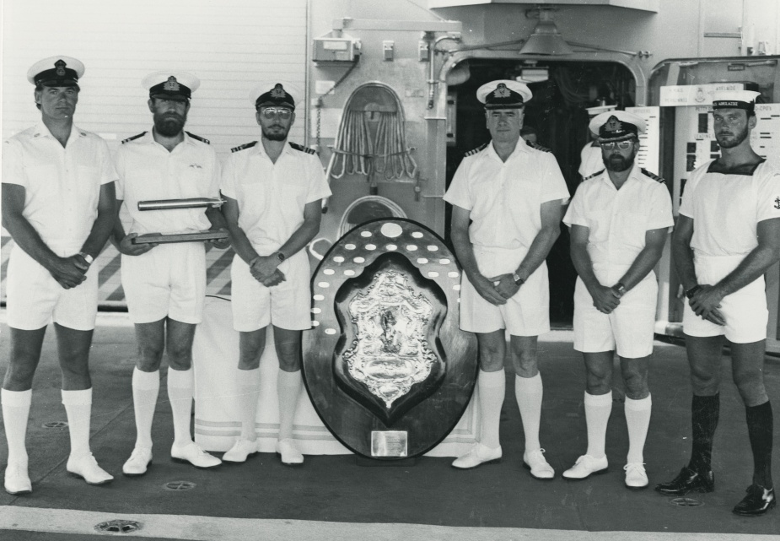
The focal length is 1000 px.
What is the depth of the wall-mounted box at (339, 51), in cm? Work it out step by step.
Opposite edges: (312, 49), (360, 49)
True size ≈ 35.4 cm
Apparent size = 360 - 312 = 48 px
Distance = focal length × true size / apparent size = 1000 × 35.4 / 48 = 737.5 cm
